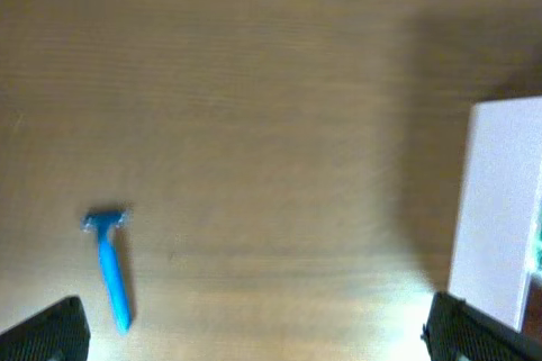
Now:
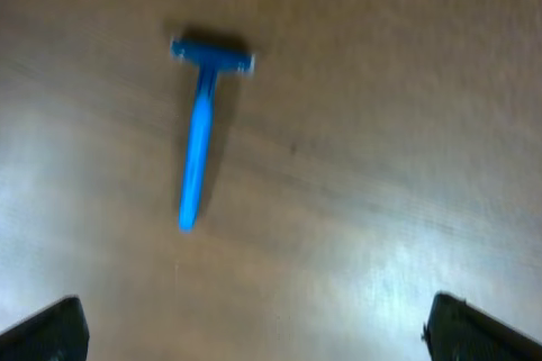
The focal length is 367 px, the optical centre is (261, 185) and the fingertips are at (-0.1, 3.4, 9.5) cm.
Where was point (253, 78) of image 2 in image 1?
[132, 223]
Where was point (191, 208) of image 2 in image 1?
[120, 315]
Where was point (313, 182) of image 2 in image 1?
[192, 271]
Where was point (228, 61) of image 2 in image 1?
[113, 220]
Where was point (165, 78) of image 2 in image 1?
[85, 242]
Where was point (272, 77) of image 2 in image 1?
[142, 218]
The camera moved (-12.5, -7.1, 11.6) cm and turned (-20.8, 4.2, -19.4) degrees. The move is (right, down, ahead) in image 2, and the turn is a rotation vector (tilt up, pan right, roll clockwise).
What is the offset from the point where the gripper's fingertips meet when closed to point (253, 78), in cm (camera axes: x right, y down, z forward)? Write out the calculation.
In image 1: (132, 223)
Lens distortion: small
Without the rotation = (132, 223) rotated by (20.8, -4.2, 19.4) degrees = (111, 34)
Parallax in x = 111 - 253 = -142 px
Pixels from centre = 111 - 261 = -150 px
Depth = (focal length * move right - pixels from centre * move ahead) / parallax = (367 * (-12.5) - (-150) * 11.6) / (-142) = (-4587.5 - (-1740)) / (-142) = -2847.5 / (-142) = 20.1 cm
Right of the camera = (x - centre x) * depth / focal length = (253 - 261) * 20.1 / 367 = -0.4 cm
Down from the camera = (y - centre y) * depth / focal length = (78 - 185) * 20.1 / 367 = -5.9 cm
From the fingertips = (right, down, depth) - fingertips = (-0.4, -5.9, 20.1) - (-0.1, 3.4, 9.5) = (-0.3, -9.3, 10.6) cm
Would closing now pinch that exact spot? no
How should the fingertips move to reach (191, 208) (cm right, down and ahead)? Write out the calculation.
In image 1: (120, 315)
Lens distortion: small
Without the rotation = (120, 315) rotated by (20.8, -4.2, 19.4) degrees = (81, 123)
Parallax in x = 81 - 191 = -110 px
Pixels from centre = 81 - 261 = -180 px
Depth = (focal length * move right - pixels from centre * move ahead) / parallax = (367 * (-12.5) - (-180) * 11.6) / (-110) = (-4587.5 - (-2088)) / (-110) = -2499.5 / (-110) = 22.7 cm
Right of the camera = (x - centre x) * depth / focal length = (191 - 261) * 22.7 / 367 = -4.3 cm
Down from the camera = (y - centre y) * depth / focal length = (208 - 185) * 22.7 / 367 = 1.4 cm
From the fingertips = (right, down, depth) - fingertips = (-4.3, 1.4, 22.7) - (-0.1, 3.4, 9.5) = (-4.2, -2.0, 13.2) cm
Would closing now pinch that exact spot? no
